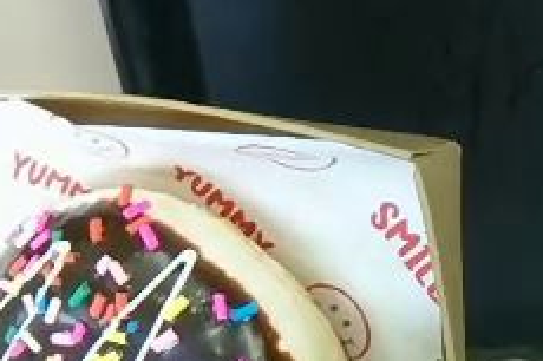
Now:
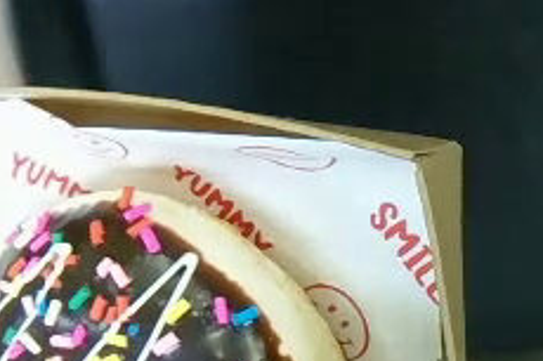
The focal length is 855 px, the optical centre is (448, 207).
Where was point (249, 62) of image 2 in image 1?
[340, 37]
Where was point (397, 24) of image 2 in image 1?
[494, 5]
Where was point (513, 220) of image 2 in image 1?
out of view
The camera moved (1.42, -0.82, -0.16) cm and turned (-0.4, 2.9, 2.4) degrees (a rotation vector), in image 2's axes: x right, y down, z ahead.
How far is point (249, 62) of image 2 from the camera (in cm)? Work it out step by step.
Same point in image 1: (340, 37)
Lens distortion: too large to triangulate
Depth by eye ≈ 27.4 cm
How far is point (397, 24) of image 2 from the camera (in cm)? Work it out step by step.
Same point in image 1: (494, 5)
Lens distortion: small
Without the rotation = (494, 5) rotated by (0.4, -2.9, -2.4) degrees = (442, -2)
Parallax in x = 442 - 397 = 45 px
Pixels from centre = 442 - 448 = -6 px
Depth = (focal length × move right - pixels from centre × move ahead) / parallax = (855 × 1.42 - (-6) × (-0.16)) / 45 = (1214.1 - 0.96) / 45 = 1213.14 / 45 = 27.0 cm
